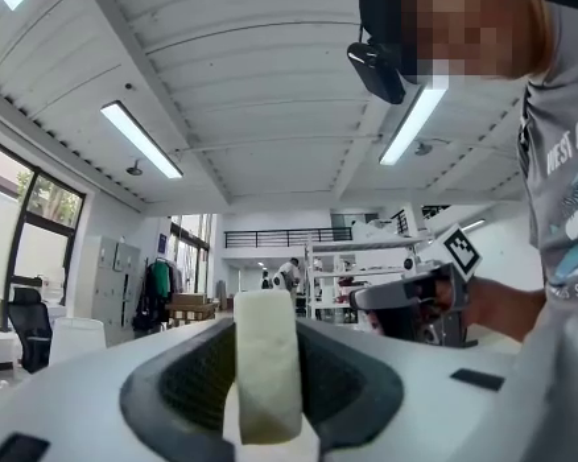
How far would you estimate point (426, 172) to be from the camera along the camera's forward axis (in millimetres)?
3065

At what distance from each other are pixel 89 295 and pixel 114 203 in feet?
5.559

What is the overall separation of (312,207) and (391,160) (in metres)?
1.677

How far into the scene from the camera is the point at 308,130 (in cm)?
209.0

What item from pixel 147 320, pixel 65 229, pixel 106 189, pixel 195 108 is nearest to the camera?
pixel 195 108

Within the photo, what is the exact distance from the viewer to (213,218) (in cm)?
536.0

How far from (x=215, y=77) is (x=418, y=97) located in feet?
5.336

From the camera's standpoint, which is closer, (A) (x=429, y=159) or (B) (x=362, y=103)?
(B) (x=362, y=103)

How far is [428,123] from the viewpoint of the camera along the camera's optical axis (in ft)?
6.468

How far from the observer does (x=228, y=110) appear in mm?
1697

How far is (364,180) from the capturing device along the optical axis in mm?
3272

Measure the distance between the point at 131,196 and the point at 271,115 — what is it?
10.034 feet

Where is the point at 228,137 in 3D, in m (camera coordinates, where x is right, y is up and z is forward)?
(-0.657, 1.066, 2.073)

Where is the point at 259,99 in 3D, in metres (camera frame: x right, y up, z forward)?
(-0.238, 1.212, 1.627)

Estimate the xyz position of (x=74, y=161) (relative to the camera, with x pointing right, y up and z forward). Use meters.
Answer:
(-2.898, 0.963, 1.716)

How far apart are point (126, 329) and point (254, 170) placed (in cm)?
320.5

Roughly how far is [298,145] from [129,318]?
142.12 inches

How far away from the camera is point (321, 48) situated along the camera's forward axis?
1196 millimetres

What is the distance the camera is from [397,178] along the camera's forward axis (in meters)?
3.268

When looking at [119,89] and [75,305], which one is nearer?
[119,89]

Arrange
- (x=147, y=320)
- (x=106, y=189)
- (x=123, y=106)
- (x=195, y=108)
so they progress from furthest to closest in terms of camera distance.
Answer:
(x=147, y=320), (x=106, y=189), (x=195, y=108), (x=123, y=106)

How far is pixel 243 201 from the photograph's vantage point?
3.527 metres

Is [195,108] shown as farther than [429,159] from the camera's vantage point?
No
